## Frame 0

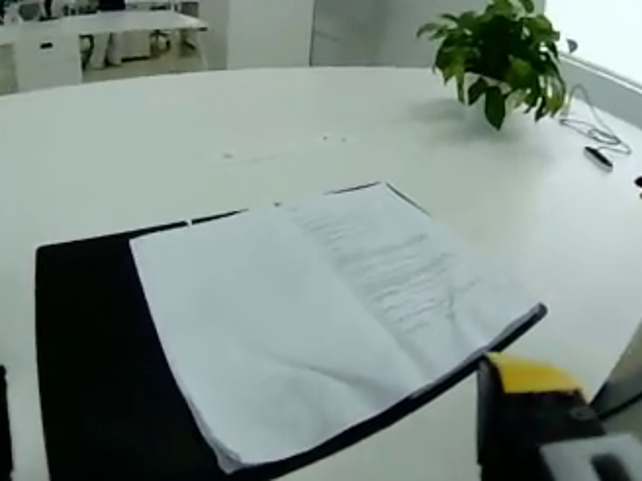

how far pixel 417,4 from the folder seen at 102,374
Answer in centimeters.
329.8 cm
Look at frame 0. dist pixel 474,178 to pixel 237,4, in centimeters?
251.8 cm
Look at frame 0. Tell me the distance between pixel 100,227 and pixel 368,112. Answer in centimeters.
68.6 cm
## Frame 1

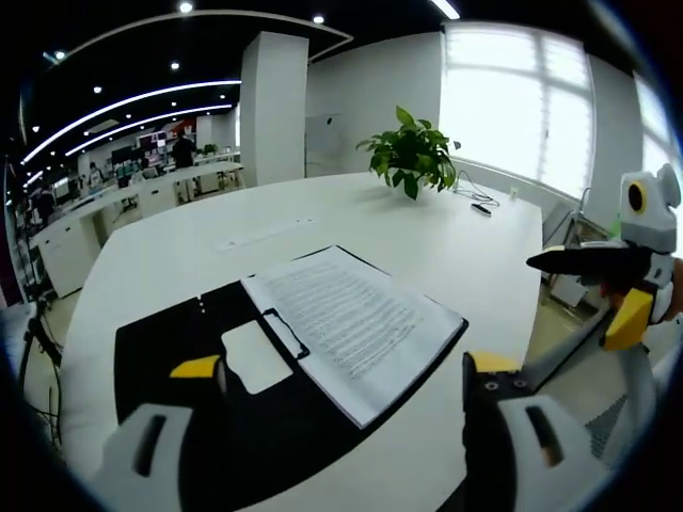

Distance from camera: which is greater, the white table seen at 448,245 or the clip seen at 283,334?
The white table
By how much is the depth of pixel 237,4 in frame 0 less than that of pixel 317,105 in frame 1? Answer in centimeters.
70.9 cm
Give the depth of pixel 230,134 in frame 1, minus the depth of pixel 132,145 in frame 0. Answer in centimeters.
497.2 cm
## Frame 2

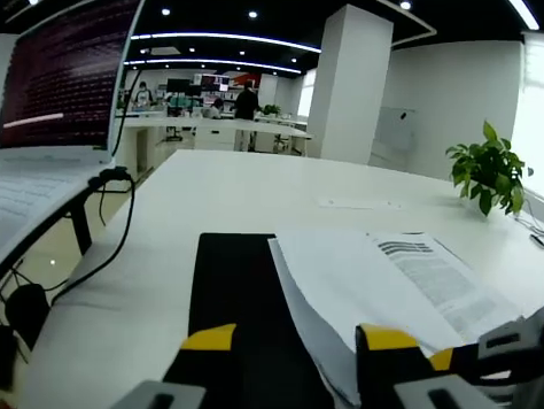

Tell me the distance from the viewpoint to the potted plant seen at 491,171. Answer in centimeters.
61.9 cm
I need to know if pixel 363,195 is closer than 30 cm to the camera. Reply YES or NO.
NO
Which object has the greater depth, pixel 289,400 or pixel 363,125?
Pixel 363,125
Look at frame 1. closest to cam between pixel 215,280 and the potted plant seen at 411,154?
Pixel 215,280
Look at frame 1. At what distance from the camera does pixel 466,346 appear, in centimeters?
25.7 cm
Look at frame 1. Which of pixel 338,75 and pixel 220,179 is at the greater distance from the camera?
Pixel 220,179
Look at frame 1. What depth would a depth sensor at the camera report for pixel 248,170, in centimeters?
265.6 cm
